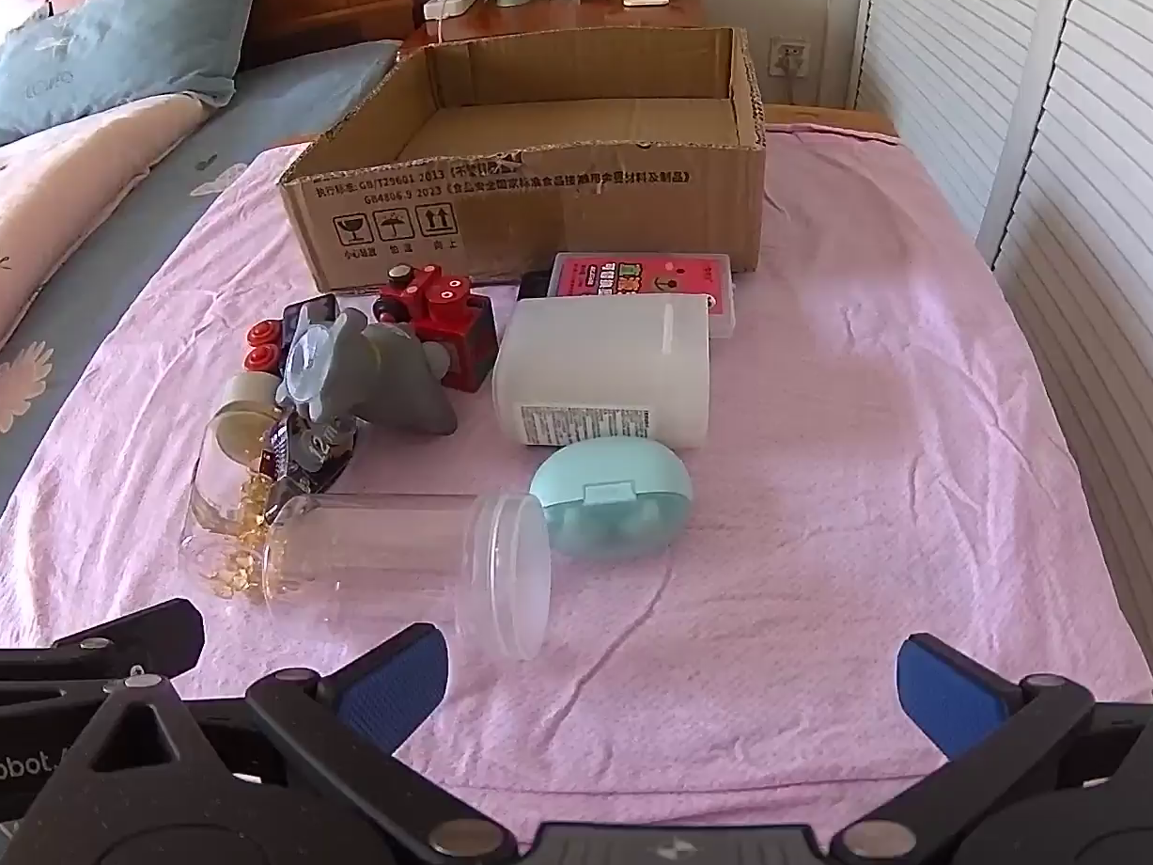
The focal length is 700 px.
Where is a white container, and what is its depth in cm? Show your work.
Position in the image: (585, 365)
Opposite edges: (494, 371), (708, 371)
Span in pixels = 708 - 494 = 214 px
True span ≈ 8.2 cm
Depth = focal length * true span / span in pixels = 700 * 8.2 / 214 = 26.8 cm
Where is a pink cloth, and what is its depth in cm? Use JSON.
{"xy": [888, 483], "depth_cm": 27.6}
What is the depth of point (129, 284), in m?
0.54
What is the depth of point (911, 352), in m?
0.33
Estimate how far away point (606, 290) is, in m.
0.32
